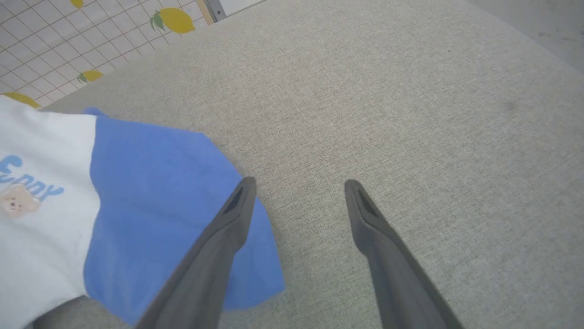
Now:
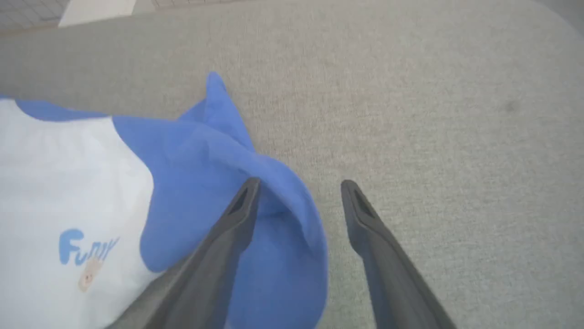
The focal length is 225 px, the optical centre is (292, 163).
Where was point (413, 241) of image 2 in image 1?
[262, 158]
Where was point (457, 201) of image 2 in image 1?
[296, 118]
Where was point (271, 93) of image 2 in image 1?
[147, 103]
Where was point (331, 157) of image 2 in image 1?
[192, 126]
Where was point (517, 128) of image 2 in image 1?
[343, 51]
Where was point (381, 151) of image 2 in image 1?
[231, 107]
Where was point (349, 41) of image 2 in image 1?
[206, 48]
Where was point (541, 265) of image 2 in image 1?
[383, 137]
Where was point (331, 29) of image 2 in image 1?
[193, 46]
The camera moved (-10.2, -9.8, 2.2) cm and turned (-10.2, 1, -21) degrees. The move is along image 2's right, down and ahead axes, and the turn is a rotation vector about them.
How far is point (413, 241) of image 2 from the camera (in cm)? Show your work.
In image 1: (262, 158)
Lens distortion: small
With the camera's turn undone = (262, 158) rotated by (10.2, -1, 21) degrees = (269, 107)
Disparity in x = 269 - 413 = -144 px
Pixels from centre = 269 - 292 = -23 px
Depth = (focal length × move right - pixels from centre × move ahead) / disparity = (225 × (-10.2) - (-23) × 2.2) / (-144) = (-2295 - (-50.6)) / (-144) = -2244.4 / (-144) = 15.6 cm
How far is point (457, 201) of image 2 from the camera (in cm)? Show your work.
In image 1: (296, 118)
Lens distortion: small
With the camera's turn undone = (296, 118) rotated by (10.2, -1, 21) degrees = (316, 79)
Disparity in x = 316 - 457 = -141 px
Pixels from centre = 316 - 292 = 24 px
Depth = (focal length × move right - pixels from centre × move ahead) / disparity = (225 × (-10.2) - 24 × 2.2) / (-141) = (-2295 - 52.8) / (-141) = -2347.8 / (-141) = 16.7 cm
